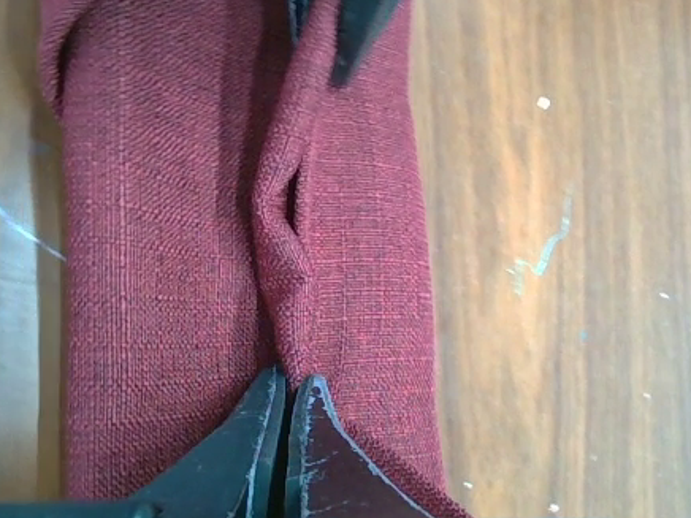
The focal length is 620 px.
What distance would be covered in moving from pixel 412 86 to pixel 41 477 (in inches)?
5.96

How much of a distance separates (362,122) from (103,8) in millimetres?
68

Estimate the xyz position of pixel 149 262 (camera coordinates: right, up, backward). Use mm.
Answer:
(-41, -1, -129)

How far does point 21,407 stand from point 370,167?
0.325 ft

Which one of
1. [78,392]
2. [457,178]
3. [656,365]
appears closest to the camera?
[78,392]

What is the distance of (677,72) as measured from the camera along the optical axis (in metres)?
0.32

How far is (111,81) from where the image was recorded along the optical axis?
0.13m

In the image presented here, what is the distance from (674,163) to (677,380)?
0.11 meters

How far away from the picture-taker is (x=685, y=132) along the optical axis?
1.051ft

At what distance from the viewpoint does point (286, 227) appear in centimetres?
14.4

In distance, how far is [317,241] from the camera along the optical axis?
0.15 m

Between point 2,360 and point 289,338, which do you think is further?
point 289,338

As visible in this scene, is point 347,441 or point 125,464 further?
point 125,464

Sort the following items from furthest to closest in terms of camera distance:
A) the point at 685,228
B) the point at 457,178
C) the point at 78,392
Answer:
the point at 685,228 > the point at 457,178 > the point at 78,392

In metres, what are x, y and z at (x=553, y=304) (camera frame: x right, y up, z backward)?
(0.078, -0.017, -0.232)

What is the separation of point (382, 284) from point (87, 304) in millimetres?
71

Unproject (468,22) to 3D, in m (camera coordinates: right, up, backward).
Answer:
(0.043, 0.083, -0.221)

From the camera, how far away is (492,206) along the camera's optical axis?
21.7 cm

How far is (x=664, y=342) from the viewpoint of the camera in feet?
0.92

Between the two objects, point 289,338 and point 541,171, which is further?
point 541,171

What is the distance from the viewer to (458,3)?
0.22 metres

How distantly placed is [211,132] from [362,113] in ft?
0.14

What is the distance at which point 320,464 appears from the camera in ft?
0.29
